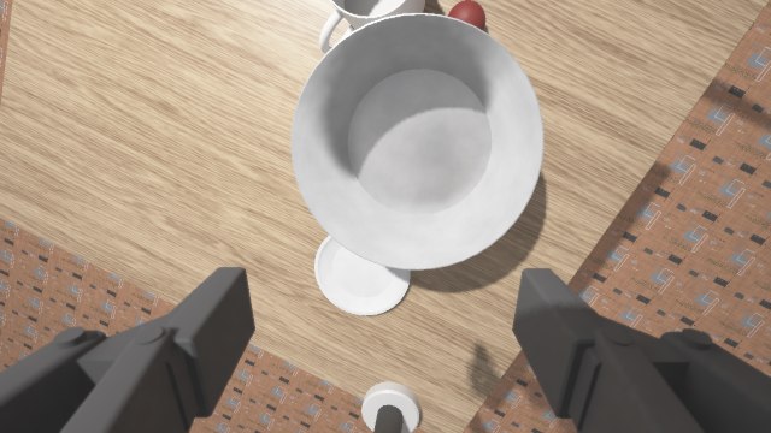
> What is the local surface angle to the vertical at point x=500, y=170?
About 12°
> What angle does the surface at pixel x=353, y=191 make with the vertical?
About 12°
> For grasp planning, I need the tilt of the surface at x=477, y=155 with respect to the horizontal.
About 0°
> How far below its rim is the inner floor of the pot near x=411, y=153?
About 5 inches
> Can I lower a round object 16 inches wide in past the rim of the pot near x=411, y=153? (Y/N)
N
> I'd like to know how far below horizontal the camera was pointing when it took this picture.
About 74°
